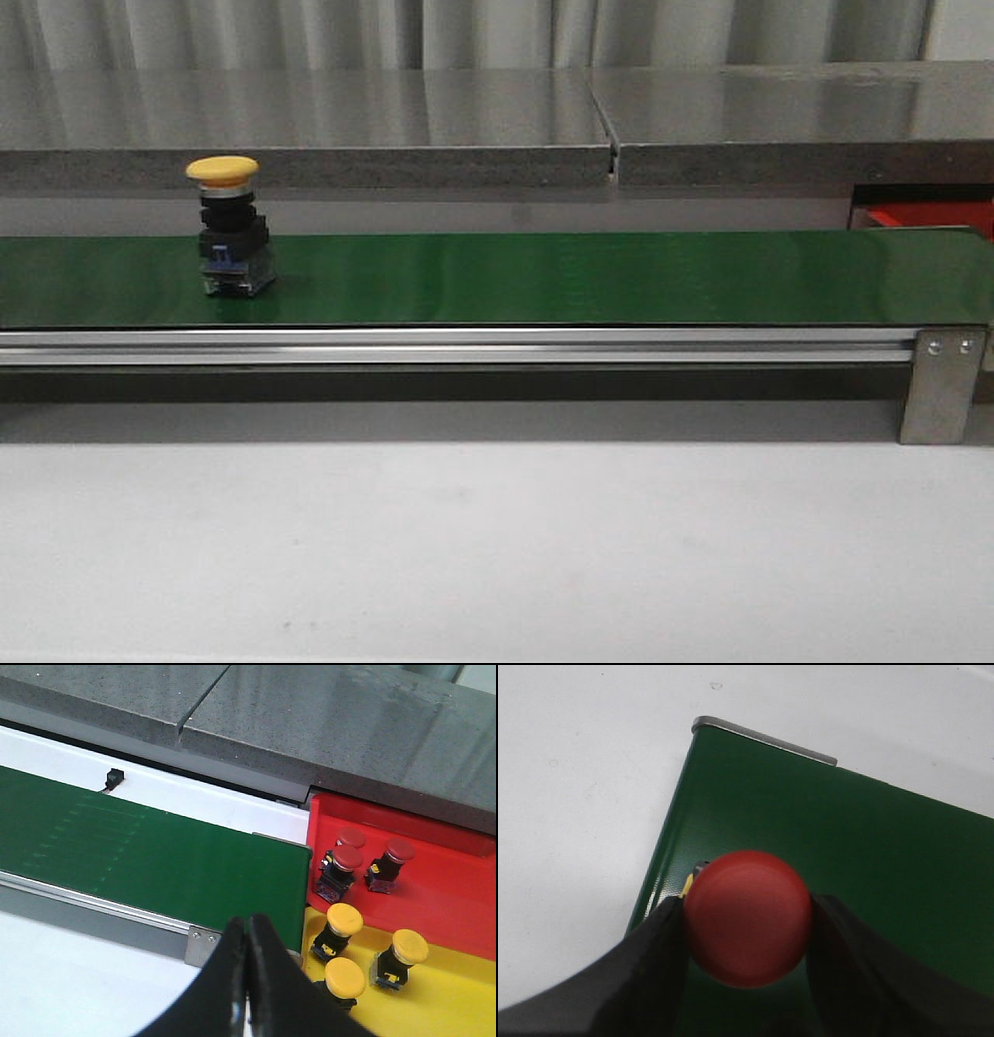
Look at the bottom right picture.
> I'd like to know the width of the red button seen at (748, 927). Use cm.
3.8 centimeters wide.
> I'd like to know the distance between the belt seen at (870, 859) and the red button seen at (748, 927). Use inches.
About 4.5 inches apart.
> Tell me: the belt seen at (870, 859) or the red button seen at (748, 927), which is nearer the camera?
Should be the red button.
